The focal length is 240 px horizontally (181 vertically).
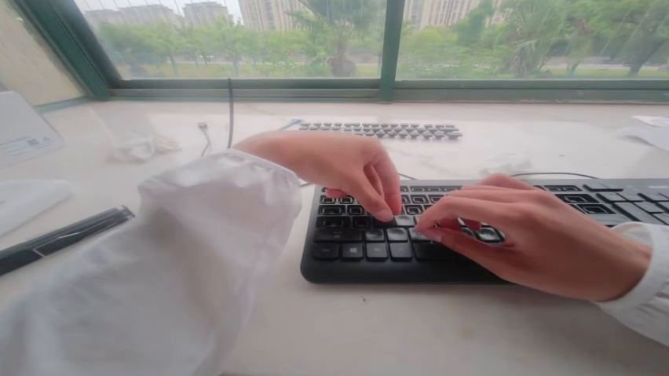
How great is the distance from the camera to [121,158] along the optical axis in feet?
1.256

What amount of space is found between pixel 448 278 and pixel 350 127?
1.318ft

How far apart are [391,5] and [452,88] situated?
31.2 cm

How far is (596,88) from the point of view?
23.98 inches

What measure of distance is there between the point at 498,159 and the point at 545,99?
572 millimetres

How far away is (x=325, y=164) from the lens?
0.179m

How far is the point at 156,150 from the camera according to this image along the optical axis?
399mm

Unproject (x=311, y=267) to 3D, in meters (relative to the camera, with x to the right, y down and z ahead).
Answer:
(-0.017, 0.079, 0.192)

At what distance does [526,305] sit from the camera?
0.168 meters

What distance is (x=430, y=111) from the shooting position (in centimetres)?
61.5

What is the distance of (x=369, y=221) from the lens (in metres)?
0.229

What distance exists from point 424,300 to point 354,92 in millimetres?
710

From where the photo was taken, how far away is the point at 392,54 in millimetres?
574

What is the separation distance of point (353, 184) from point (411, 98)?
0.637m

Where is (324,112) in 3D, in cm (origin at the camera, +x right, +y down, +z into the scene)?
(-2.6, -27.3, 64.5)

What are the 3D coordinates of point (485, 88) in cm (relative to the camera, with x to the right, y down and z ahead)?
(43.5, -37.8, 65.4)

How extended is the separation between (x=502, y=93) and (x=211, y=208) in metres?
0.848

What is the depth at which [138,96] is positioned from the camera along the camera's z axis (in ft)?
2.831
